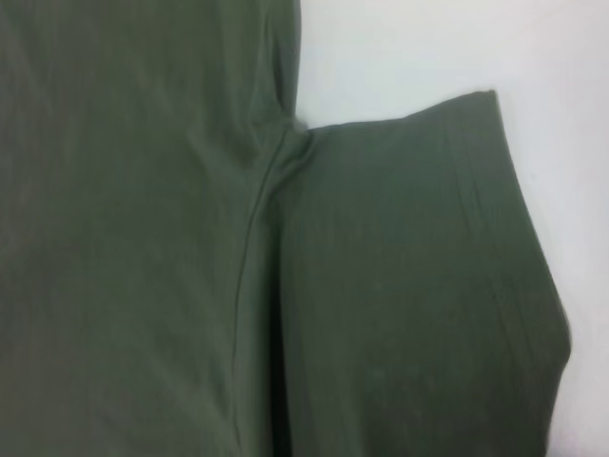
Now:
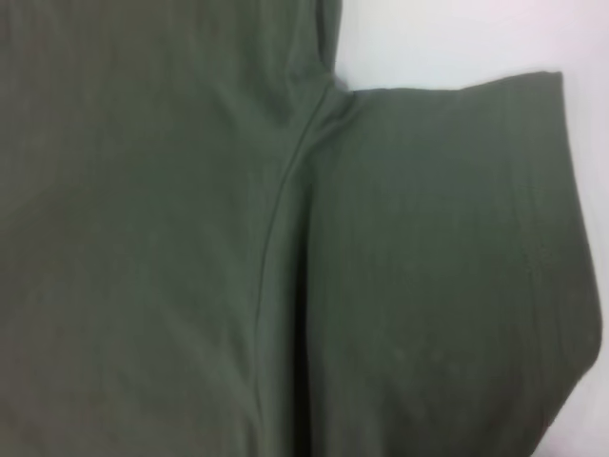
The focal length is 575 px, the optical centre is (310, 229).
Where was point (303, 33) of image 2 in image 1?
[259, 81]
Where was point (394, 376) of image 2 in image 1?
[366, 399]
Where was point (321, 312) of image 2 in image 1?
[294, 343]
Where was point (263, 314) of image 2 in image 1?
[239, 350]
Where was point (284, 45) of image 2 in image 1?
[245, 94]
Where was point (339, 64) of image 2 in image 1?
[299, 106]
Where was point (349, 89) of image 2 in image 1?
[307, 128]
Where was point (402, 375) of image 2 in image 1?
[374, 397]
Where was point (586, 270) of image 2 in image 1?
[536, 277]
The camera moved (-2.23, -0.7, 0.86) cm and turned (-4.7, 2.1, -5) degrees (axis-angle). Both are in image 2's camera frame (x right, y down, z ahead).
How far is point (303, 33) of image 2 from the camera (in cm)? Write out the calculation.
Same point in image 1: (259, 81)
Lens distortion: small
Corrected for the turn = (259, 81) rotated by (4.7, -2.1, 5) degrees = (252, 24)
Disparity in x = 252 - 303 = -51 px
Pixels from centre = 252 - 310 = -58 px
Depth = (focal length * move right - pixels from centre * move ahead) / disparity = (575 * (-2.23) - (-58) * 0.86) / (-51) = (-1282.25 - (-49.88)) / (-51) = -1232.37 / (-51) = 24.2 cm
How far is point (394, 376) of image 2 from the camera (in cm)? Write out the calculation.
Same point in image 1: (366, 399)
Lens distortion: small
Corrected for the turn = (366, 399) rotated by (4.7, -2.1, 5) degrees = (331, 352)
Disparity in x = 331 - 394 = -63 px
Pixels from centre = 331 - 310 = 21 px
Depth = (focal length * move right - pixels from centre * move ahead) / disparity = (575 * (-2.23) - 21 * 0.86) / (-63) = (-1282.25 - 18.06) / (-63) = -1300.31 / (-63) = 20.6 cm
